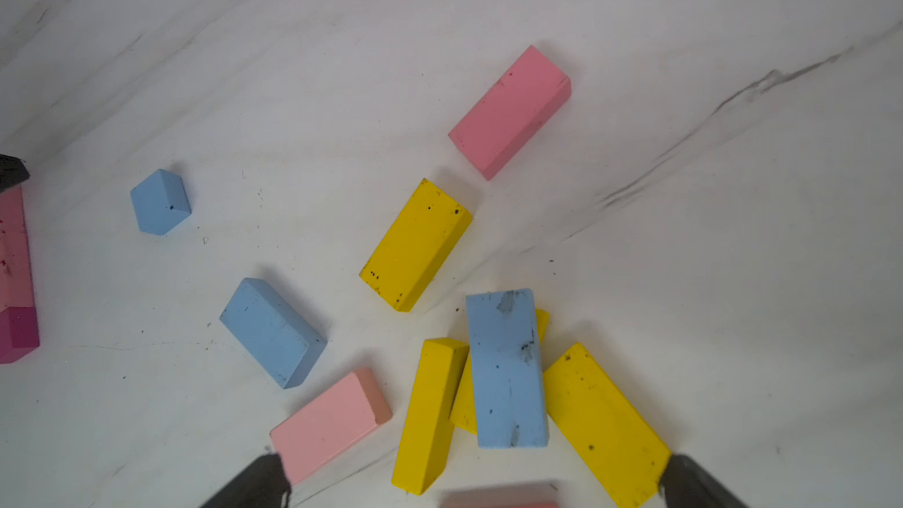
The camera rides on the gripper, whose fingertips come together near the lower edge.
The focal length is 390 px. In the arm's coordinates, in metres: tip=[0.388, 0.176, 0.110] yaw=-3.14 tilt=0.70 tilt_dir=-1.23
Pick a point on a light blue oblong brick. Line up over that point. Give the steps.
Light blue oblong brick: pixel (506, 366)
Going straight down, the gripper lands at: (516, 426)
Offset right in the picture ≈ -0.004 m
Offset up in the picture ≈ 0.023 m
Picture right, in the arm's axes = (cos(yaw), sin(yaw)) = (cos(-3.14), sin(-3.14)) = (-1.000, -0.002)
Picture up, in the arm's axes = (-sin(yaw), cos(yaw)) = (0.002, -1.000)
Move = offset right · picture right + offset up · picture up = -0.004 · (-1.000, -0.002) + 0.023 · (0.002, -1.000) = (0.004, -0.023) m
Target = tip + move = (0.388, 0.176) + (0.004, -0.023) = (0.392, 0.153) m
Distance to move = √(0.004² + (-0.023)²) = 0.023 m
Lined up before moving (within 0.02 m)? 0.023 ≥ 0.02, so no
